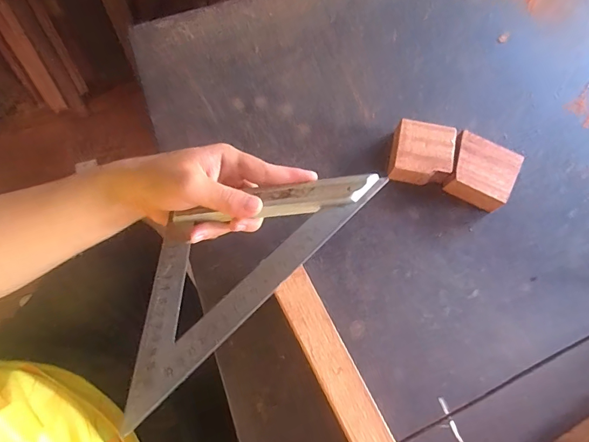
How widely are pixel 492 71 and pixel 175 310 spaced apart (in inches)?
16.42

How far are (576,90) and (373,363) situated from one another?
36.9cm

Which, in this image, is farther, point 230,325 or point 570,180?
point 570,180

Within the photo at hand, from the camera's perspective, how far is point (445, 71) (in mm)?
459

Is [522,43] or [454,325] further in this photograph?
[522,43]

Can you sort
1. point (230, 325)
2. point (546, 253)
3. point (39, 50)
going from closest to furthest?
point (230, 325)
point (546, 253)
point (39, 50)

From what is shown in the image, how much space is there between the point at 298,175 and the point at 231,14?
247 mm

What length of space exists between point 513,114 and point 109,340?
1.768ft

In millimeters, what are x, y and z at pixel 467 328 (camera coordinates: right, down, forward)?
(157, 98, 379)

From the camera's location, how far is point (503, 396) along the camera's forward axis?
367 millimetres

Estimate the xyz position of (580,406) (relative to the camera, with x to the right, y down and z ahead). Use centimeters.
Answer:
(25.1, 16.4, 37.0)

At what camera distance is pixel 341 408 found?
1.091 feet

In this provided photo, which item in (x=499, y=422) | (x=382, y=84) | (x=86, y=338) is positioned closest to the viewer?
(x=499, y=422)

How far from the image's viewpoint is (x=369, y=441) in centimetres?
32.9

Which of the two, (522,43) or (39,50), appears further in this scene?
(39,50)

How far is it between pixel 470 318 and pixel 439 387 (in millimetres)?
68

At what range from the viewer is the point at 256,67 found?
445mm

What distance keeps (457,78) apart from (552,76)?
105mm

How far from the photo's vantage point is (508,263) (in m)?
0.40

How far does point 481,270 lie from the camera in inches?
15.63

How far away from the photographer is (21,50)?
3.836 feet

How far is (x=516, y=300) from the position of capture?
391mm

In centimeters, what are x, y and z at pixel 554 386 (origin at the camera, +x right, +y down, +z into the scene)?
(23.0, 14.7, 37.2)
